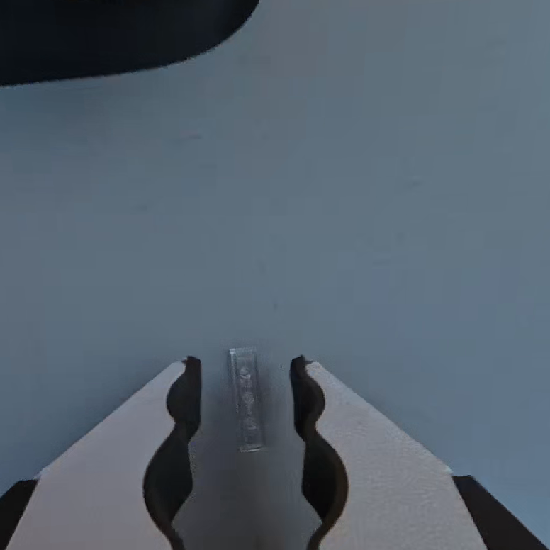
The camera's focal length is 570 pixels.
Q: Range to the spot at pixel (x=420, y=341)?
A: 17.4 cm, roughly.
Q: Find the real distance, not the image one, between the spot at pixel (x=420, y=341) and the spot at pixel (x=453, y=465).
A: Close to 3.9 cm.
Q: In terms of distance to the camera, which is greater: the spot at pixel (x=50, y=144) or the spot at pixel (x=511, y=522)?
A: The spot at pixel (x=50, y=144) is farther.
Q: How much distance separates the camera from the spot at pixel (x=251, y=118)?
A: The camera is 22.1 cm from the spot at pixel (x=251, y=118).
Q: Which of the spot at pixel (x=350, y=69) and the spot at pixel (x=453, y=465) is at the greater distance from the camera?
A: It would be the spot at pixel (x=350, y=69).
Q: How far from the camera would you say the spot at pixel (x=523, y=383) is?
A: Around 16.5 cm.
